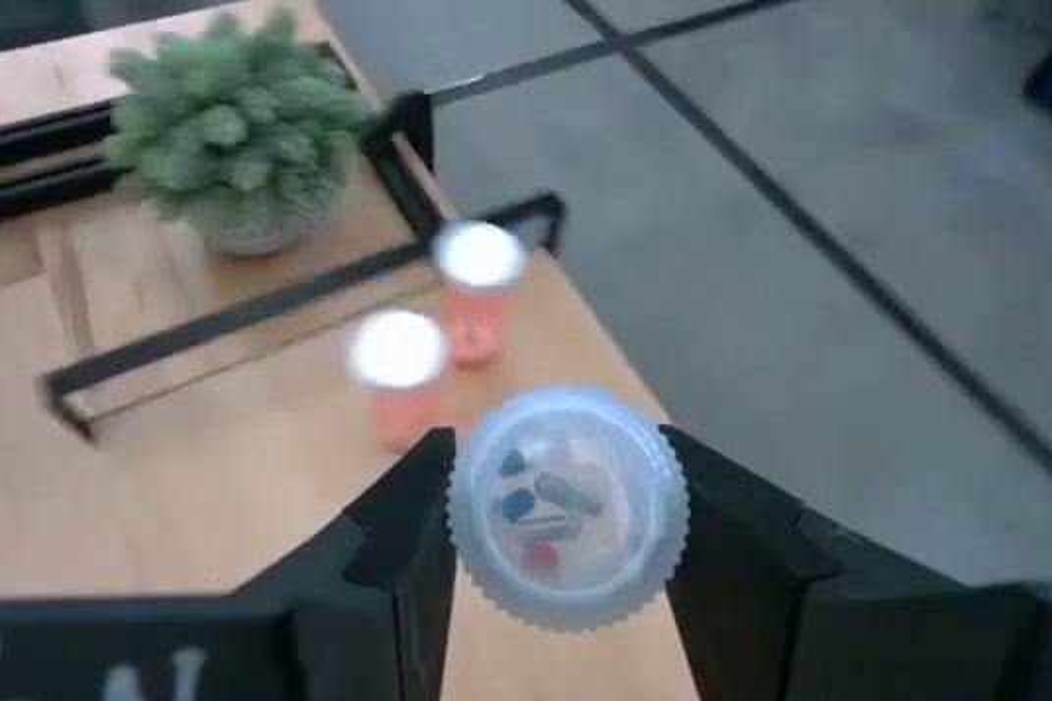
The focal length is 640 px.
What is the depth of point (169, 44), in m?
0.360
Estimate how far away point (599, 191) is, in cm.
154.8
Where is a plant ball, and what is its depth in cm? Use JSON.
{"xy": [244, 144], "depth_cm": 35.5}
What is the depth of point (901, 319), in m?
1.433
